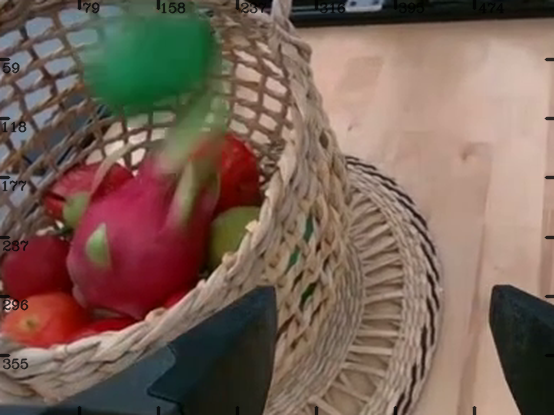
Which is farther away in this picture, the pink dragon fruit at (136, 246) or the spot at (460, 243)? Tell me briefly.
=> The spot at (460, 243) is further.
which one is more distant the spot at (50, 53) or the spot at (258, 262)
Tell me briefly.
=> The spot at (50, 53).
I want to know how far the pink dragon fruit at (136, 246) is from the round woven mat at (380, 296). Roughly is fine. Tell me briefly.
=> I'd say 7 in.
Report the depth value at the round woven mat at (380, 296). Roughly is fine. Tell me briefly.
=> Somewhere near 14 in.
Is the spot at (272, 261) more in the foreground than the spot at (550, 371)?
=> nope
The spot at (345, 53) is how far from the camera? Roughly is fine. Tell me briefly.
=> It's 23 in away.
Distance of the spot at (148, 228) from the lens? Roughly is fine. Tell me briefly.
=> 12 in or so.
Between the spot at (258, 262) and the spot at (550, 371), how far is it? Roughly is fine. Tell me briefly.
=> My estimate is 6 in.
